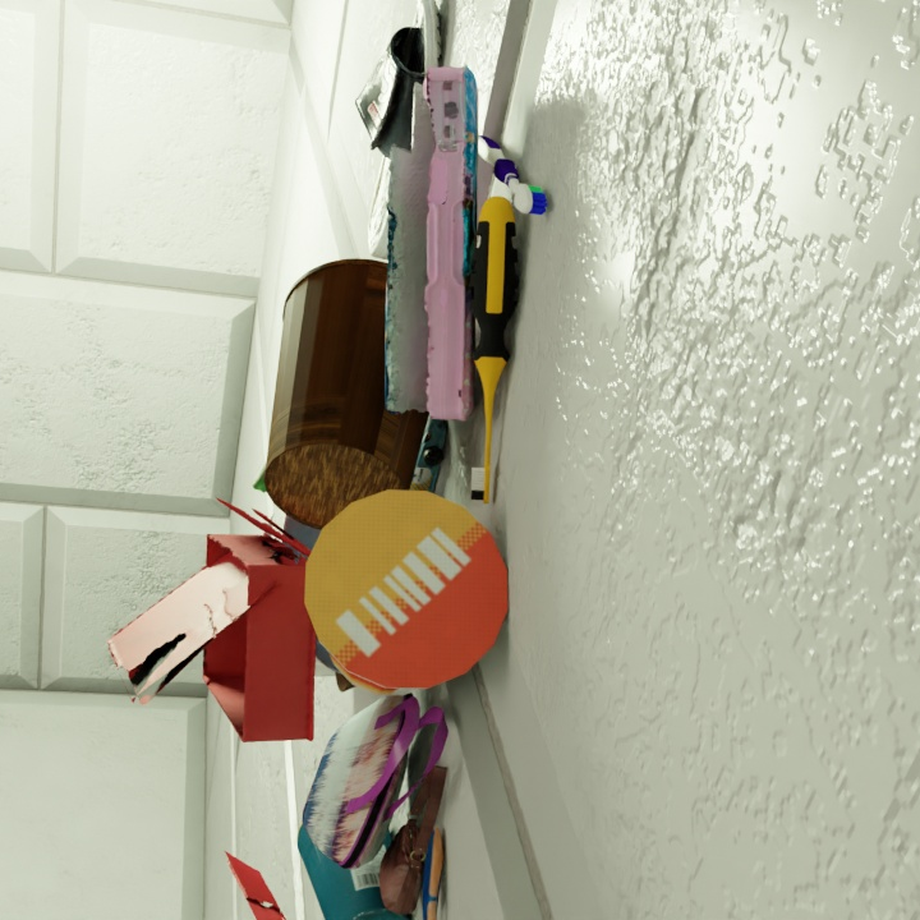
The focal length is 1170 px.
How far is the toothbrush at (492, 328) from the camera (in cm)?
75.4
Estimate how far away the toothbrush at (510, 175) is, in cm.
77.5
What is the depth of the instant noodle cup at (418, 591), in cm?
76.9
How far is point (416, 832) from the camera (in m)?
0.831
